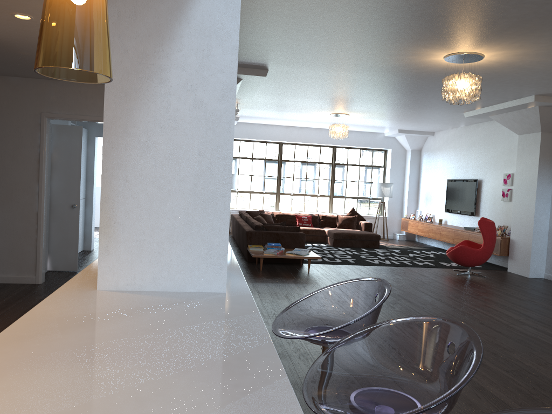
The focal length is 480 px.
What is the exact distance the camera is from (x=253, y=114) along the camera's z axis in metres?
11.3

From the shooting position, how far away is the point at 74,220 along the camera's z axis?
668 centimetres

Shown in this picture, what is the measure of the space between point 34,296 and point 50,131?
7.86 feet

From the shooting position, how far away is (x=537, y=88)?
22.8 feet

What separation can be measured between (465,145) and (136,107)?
10.3 metres

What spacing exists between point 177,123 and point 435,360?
1.50 metres

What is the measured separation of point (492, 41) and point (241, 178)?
9.04 meters

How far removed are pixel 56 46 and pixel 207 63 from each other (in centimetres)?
140

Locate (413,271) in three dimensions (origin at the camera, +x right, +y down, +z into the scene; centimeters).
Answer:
(238, 113, 831)

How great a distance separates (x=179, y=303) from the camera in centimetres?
208

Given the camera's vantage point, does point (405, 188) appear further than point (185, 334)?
Yes

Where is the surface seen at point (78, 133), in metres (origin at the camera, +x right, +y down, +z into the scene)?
(-2.74, -1.02, 6.63)

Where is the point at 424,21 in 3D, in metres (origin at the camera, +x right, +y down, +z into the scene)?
(1.39, -1.73, 4.47)

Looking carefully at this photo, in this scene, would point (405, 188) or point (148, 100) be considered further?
point (405, 188)

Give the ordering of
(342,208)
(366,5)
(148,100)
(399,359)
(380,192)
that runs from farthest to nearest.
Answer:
(342,208), (380,192), (366,5), (148,100), (399,359)

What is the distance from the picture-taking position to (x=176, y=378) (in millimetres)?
1296

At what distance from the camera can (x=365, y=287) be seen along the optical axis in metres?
2.14

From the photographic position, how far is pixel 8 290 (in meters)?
5.51

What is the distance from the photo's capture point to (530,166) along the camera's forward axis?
8.48 m

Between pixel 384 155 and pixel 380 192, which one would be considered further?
pixel 384 155

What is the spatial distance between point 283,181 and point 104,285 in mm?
11391

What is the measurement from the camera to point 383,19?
4.49 m

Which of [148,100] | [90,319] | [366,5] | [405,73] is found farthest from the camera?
[405,73]
